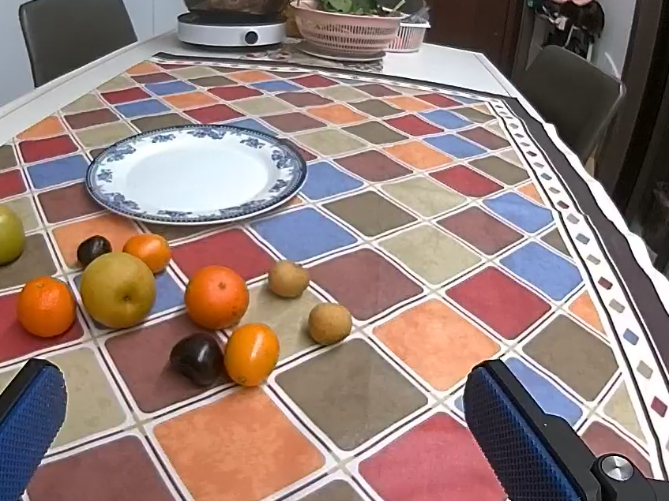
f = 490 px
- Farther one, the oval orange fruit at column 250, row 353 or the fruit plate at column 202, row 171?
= fruit plate
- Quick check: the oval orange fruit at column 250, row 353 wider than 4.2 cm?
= No.
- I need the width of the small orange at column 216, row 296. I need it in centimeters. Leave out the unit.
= 3.9
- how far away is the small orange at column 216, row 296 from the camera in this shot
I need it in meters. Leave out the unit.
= 0.295
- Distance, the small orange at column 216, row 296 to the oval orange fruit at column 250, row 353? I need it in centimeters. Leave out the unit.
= 4.9
